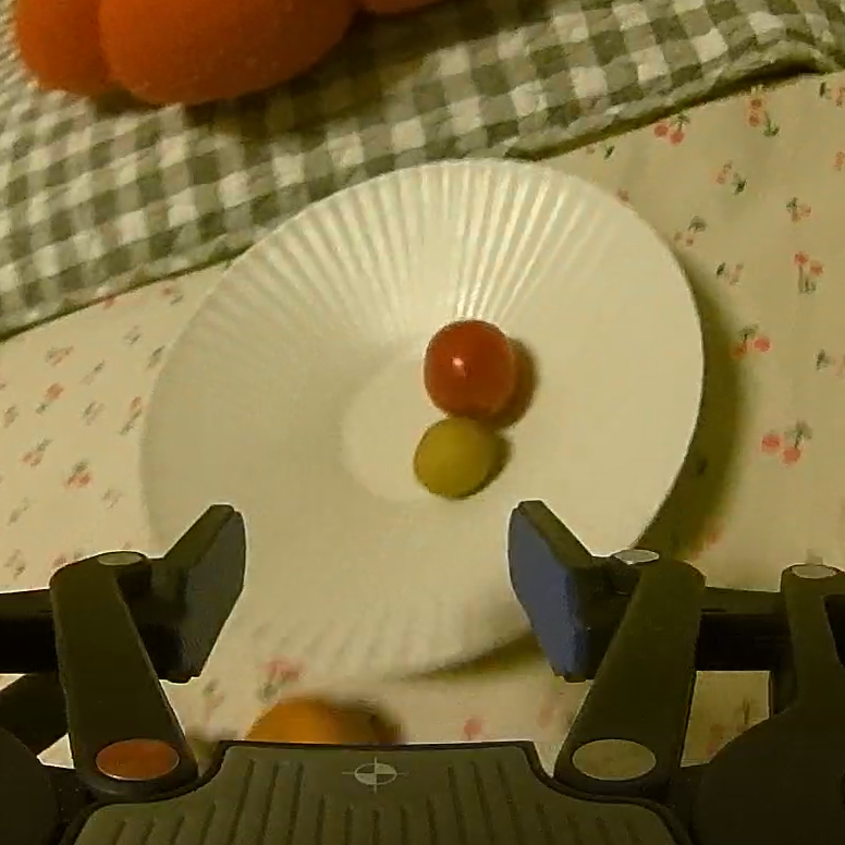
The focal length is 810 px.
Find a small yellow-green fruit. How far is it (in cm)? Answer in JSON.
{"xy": [458, 451], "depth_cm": 27.7}
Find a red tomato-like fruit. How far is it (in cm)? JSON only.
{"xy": [470, 357], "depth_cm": 28.6}
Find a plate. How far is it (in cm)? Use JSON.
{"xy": [289, 407], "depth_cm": 32.4}
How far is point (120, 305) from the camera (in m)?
0.423
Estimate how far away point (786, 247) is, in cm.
29.5
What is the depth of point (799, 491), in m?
0.236
